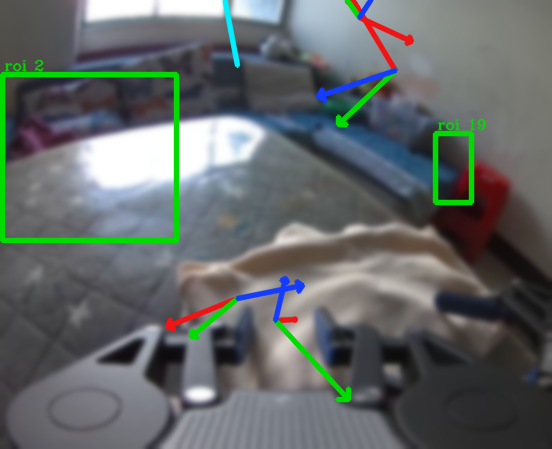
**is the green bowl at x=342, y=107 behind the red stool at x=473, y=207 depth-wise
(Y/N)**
Y

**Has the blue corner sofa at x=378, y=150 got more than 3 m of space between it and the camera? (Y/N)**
N

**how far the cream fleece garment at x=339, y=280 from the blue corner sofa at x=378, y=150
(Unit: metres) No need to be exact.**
1.5 m

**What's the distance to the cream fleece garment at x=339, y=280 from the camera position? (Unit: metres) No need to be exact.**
0.2 m

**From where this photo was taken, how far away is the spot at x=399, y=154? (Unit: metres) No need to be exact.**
1.5 m

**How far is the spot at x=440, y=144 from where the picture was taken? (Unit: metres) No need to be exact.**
1.7 m

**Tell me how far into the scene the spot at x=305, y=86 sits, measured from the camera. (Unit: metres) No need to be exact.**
2.0 m

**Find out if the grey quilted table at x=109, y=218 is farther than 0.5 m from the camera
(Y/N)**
N

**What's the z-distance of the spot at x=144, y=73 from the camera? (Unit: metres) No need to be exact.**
1.4 m

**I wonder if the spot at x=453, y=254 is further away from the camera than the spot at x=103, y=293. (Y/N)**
Y

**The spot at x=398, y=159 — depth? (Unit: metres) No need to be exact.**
1.4 m

